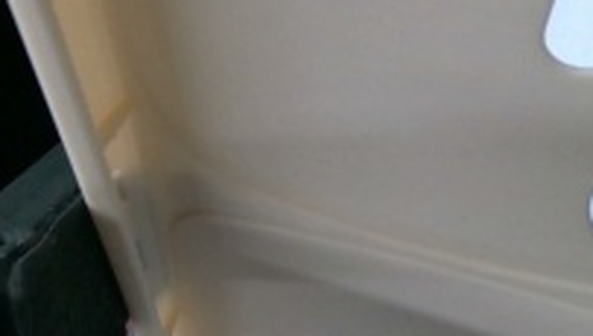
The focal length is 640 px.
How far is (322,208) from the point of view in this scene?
0.080 meters

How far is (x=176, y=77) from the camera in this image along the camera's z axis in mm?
74

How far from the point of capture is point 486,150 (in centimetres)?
6.9

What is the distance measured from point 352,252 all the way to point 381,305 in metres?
0.010

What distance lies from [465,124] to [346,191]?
0.058 feet

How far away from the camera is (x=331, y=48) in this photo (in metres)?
0.066

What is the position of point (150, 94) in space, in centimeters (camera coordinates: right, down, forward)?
(-1.7, -0.9, 7.6)

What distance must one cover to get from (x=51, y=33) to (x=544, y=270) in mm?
61

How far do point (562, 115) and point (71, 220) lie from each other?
0.179 ft

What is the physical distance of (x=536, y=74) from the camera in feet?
0.200

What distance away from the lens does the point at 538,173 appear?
68 mm

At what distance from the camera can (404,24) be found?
0.203ft

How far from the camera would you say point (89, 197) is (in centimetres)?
7.6

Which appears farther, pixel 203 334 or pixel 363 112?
pixel 203 334

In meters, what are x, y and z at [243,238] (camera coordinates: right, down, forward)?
(-0.007, 0.009, 0.087)

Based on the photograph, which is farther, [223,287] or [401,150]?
[223,287]

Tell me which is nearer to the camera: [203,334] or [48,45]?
[48,45]

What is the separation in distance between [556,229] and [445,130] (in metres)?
0.018

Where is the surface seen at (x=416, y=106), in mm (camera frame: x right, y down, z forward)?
(13, -7, 68)

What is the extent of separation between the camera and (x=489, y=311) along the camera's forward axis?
8.3cm
